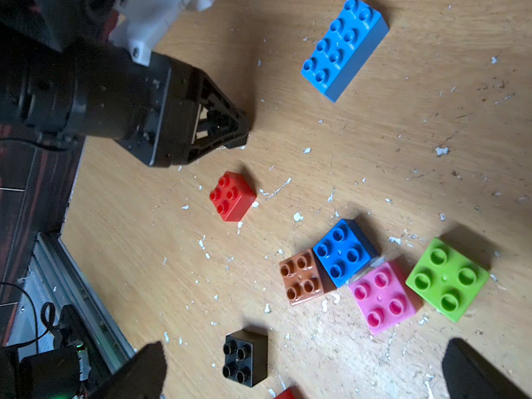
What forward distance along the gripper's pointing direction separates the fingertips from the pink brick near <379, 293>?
73mm

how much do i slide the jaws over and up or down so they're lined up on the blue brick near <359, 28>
43mm right / 91mm up

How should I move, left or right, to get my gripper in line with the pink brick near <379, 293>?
right

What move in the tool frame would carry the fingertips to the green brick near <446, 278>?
81mm right / 25mm down / 62mm forward

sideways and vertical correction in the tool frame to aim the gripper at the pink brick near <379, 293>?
50mm right / 46mm down

